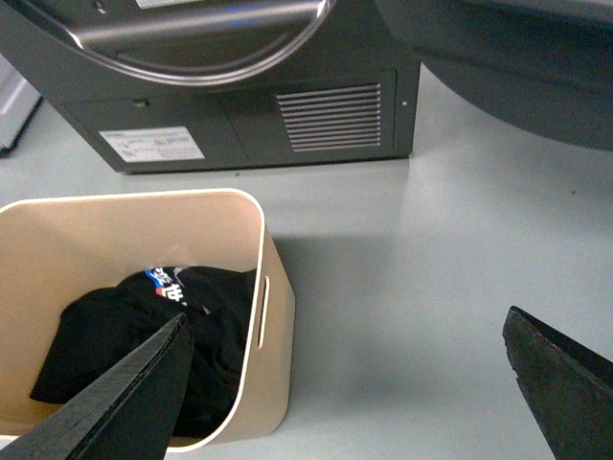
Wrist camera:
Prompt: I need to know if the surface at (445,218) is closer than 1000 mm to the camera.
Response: Yes

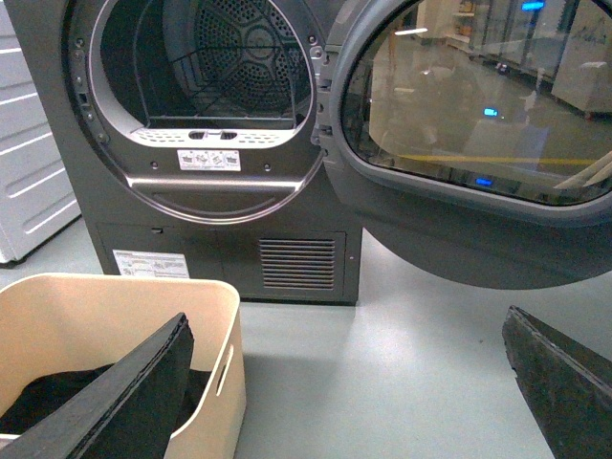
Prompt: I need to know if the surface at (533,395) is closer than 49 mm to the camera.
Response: No

